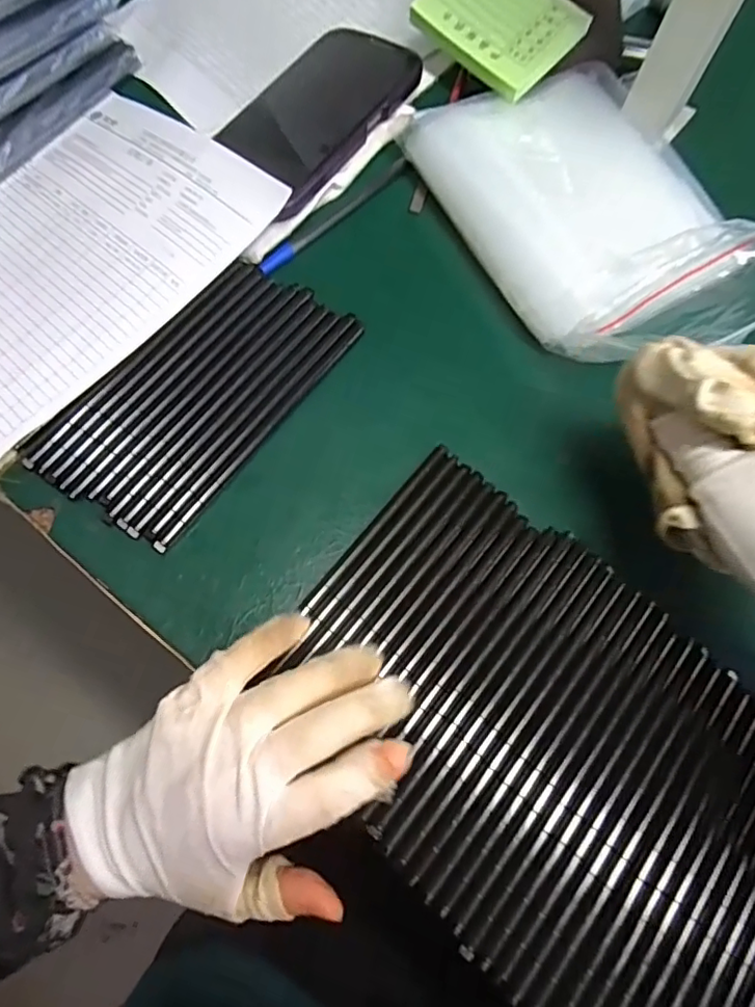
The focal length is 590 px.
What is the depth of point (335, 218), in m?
0.376
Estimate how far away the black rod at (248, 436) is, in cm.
32.8
